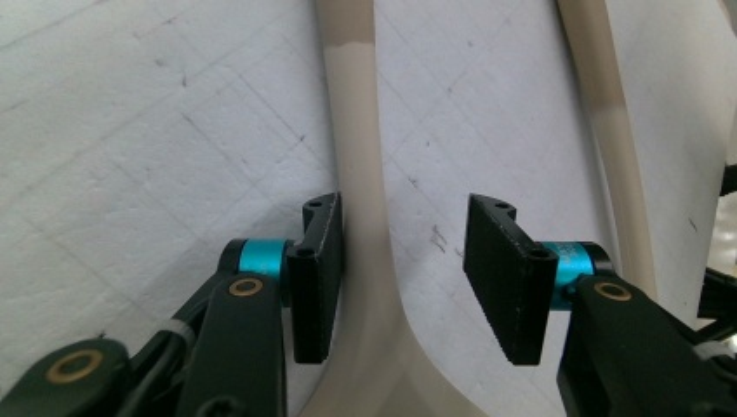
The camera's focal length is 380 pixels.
1. distance camera the point at <471, 370>
A rough figure will do.
13 centimeters.
2. distance camera the point at <520, 92>
A rough figure will do.
16 centimeters.
3. distance camera the point at <600, 150>
A rough figure will do.
18 centimeters.
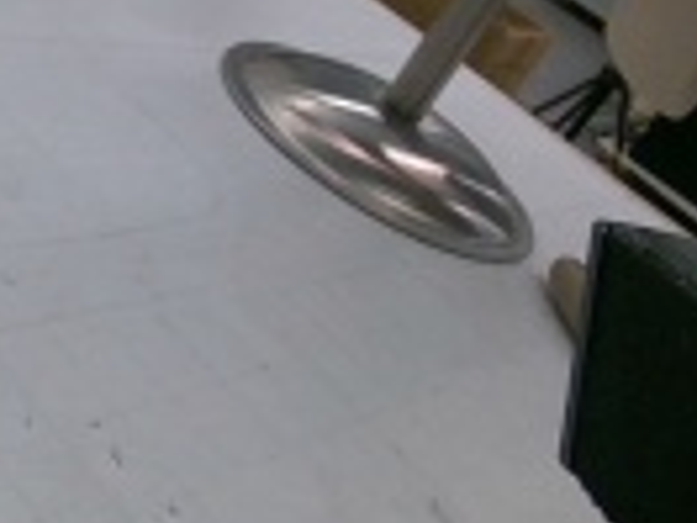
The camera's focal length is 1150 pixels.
4. distance camera the point at <419, 515>
A rough figure will do.
29 centimeters.
5. distance camera the point at <266, 256>
A rough figure will do.
36 centimeters.
6. distance camera the point at <44, 398>
A rough figure will do.
24 centimeters.
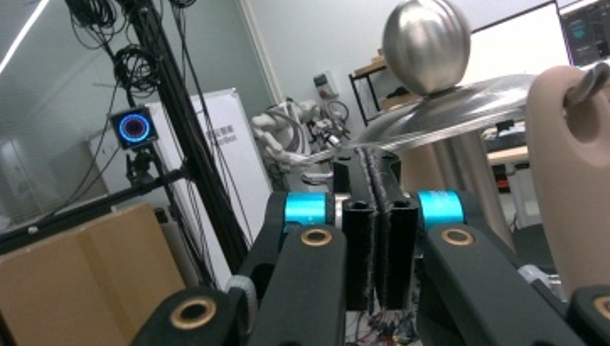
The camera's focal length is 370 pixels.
7. distance camera the point at <37, 178>
A rough figure will do.
253 centimeters.
8. distance camera the point at <428, 61>
A rough figure will do.
12 centimeters.
9. distance camera the point at <174, 259>
A rough figure will do.
227 centimeters.
